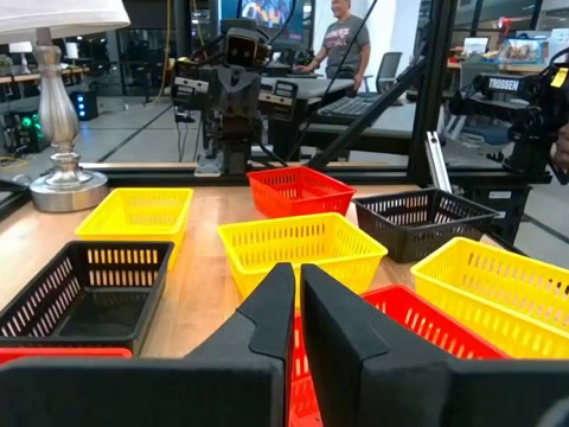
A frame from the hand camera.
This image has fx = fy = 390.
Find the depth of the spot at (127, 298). Maybe 38.9 centimetres.
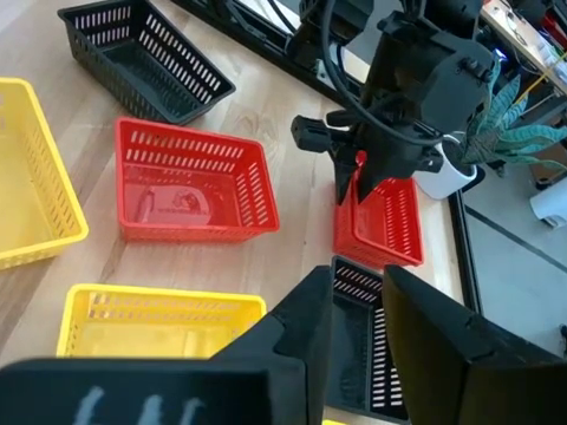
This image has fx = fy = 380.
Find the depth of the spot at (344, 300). Maybe 45.7 centimetres.
